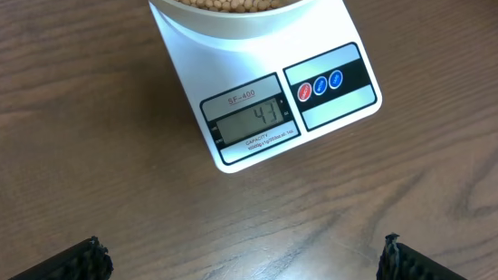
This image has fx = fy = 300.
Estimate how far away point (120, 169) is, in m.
0.243
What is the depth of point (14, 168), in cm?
23.8
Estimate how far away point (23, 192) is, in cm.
23.7
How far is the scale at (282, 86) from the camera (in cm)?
24.7
